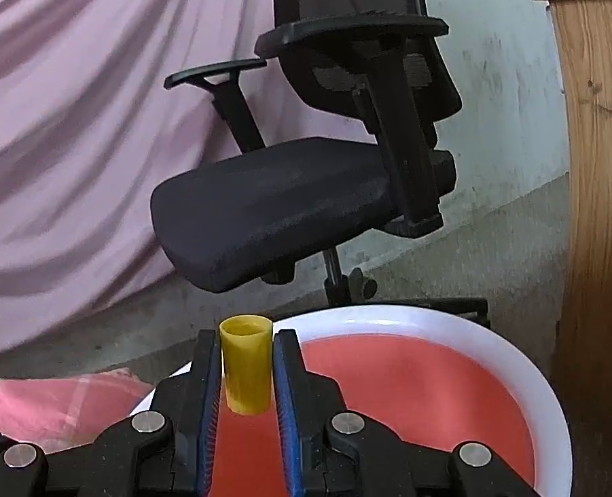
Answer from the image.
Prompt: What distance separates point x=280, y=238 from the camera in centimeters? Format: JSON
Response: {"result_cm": 44.9}

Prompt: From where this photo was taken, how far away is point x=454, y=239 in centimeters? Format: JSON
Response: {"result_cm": 135.2}

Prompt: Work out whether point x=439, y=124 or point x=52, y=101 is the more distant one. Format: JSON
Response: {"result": "point x=439, y=124"}

